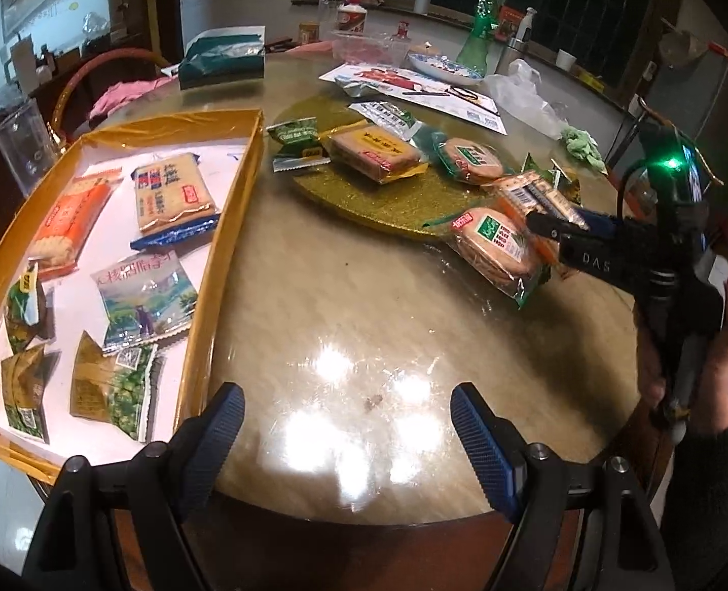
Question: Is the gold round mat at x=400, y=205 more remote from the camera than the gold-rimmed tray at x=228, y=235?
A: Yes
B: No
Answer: A

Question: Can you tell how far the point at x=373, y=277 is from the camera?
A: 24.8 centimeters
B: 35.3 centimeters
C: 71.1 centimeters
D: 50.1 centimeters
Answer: A

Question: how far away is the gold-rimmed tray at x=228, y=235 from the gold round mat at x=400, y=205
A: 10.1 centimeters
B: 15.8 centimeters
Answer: B

